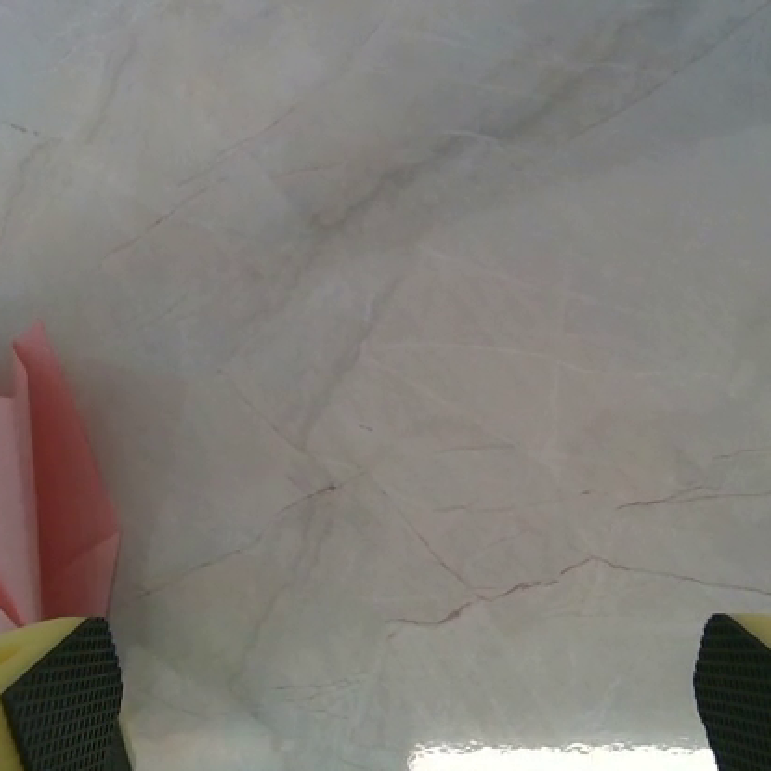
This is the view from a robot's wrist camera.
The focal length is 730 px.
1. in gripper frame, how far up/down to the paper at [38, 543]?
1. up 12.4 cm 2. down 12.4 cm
2. down 12.4 cm
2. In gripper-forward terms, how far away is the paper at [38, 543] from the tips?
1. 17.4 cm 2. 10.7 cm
1. 17.4 cm
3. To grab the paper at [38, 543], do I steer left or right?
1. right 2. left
2. left
